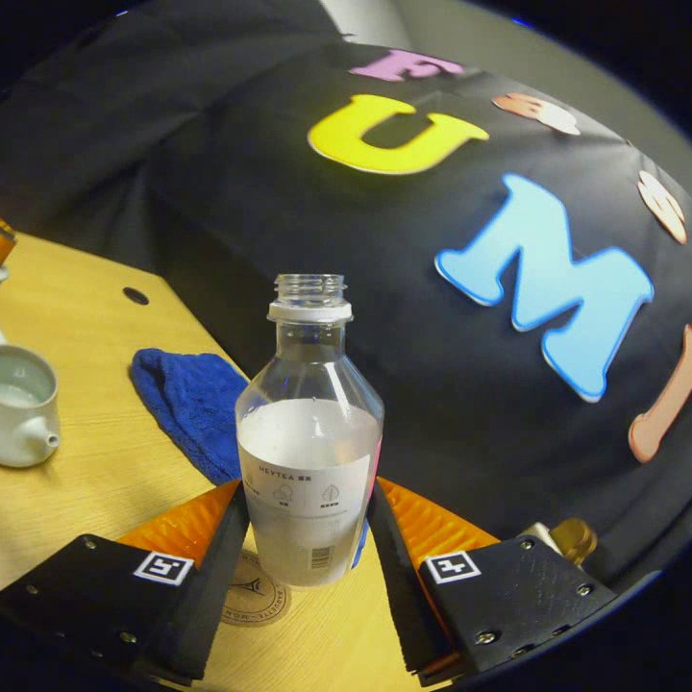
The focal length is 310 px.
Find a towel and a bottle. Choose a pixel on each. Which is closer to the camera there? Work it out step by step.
Towel: at (186, 385), depth ≈ 35.1 cm
Bottle: at (310, 411), depth ≈ 10.2 cm
Depths: 10.2 < 35.1
Answer: bottle
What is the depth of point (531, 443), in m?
0.369
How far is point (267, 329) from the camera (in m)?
0.576
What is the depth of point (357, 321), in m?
0.504
